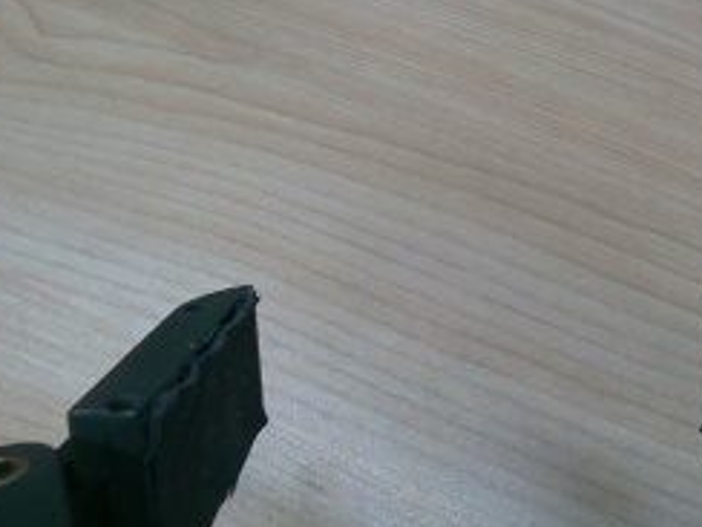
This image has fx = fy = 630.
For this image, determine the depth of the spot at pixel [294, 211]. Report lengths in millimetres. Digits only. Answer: 165
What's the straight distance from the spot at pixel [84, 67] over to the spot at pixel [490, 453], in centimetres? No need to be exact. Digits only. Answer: 17
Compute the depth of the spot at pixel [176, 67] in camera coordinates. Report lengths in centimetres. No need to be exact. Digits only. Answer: 20
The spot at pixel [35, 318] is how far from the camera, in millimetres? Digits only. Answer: 153
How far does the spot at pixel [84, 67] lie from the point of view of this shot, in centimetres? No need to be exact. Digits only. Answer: 20
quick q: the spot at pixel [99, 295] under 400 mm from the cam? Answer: yes
